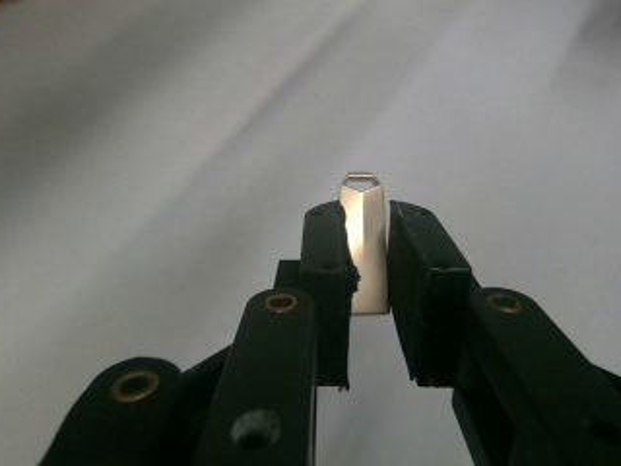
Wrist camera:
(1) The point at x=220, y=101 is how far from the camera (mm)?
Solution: About 176 millimeters.
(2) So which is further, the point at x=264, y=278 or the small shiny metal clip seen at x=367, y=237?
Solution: The point at x=264, y=278.
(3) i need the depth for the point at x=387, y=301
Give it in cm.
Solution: About 9.6 centimeters.
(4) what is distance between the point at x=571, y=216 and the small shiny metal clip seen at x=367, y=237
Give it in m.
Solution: About 0.140 meters.
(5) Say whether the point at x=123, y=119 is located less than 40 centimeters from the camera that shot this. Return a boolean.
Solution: True
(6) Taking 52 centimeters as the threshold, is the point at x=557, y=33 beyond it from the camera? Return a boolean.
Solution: False
